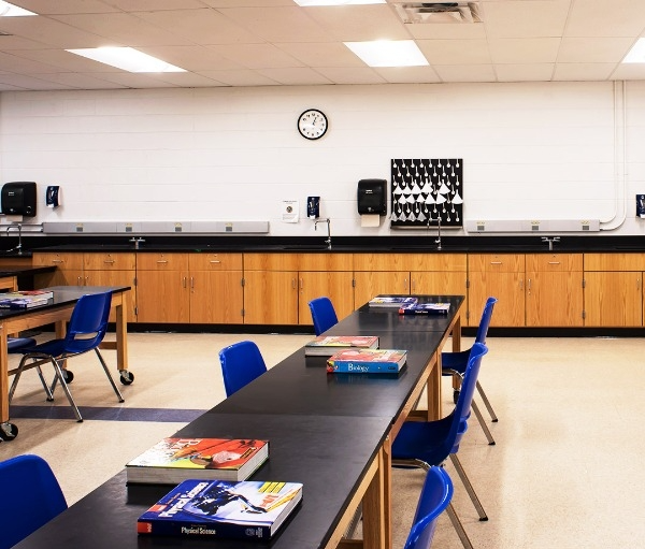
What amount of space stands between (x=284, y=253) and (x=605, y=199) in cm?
346

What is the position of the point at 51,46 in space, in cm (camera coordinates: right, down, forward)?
(-230, -193, 727)

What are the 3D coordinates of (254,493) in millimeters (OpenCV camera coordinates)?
(-148, 475, 1854)

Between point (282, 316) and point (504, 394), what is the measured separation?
11.1 feet

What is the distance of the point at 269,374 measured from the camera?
10.8 feet

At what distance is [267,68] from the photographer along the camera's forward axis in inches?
327

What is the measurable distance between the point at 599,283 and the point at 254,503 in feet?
24.4

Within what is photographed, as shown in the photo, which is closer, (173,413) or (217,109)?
(173,413)

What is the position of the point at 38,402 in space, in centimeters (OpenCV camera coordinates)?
(-207, 93, 622)

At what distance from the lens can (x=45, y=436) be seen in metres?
5.26

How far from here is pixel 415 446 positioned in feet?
11.2

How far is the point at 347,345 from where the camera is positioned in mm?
3727

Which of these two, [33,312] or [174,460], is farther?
[33,312]

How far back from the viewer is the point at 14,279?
26.9 ft

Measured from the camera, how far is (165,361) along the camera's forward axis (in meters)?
7.71

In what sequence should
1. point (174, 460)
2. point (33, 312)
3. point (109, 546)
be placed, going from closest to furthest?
point (109, 546)
point (174, 460)
point (33, 312)

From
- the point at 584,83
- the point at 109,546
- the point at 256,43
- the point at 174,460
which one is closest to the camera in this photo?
the point at 109,546

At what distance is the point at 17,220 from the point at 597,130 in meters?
6.63

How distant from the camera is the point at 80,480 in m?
4.41

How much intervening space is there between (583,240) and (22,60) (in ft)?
19.4

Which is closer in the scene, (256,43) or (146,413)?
(146,413)

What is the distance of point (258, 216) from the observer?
31.7 feet

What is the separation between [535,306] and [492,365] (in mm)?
1585
